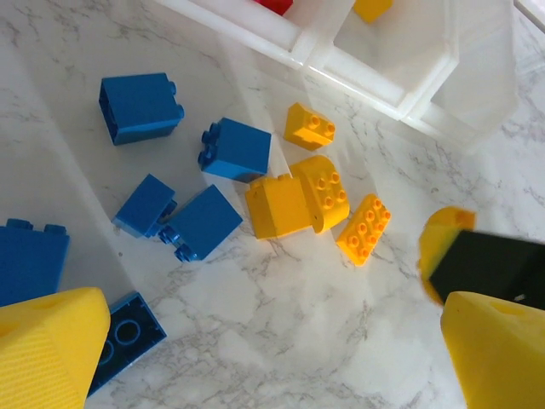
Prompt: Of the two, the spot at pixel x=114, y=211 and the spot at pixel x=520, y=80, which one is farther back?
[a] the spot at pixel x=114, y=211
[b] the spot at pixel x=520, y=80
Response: b

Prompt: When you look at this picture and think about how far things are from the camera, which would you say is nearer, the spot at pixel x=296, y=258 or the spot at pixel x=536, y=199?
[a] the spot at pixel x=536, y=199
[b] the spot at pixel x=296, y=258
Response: b

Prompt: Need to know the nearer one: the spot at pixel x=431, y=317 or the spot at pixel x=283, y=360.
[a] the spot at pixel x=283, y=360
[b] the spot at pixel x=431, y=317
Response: a

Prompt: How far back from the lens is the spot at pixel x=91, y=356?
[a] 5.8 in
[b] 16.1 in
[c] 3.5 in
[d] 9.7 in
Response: c

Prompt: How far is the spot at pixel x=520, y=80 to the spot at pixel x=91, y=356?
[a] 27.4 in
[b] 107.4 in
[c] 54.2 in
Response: a

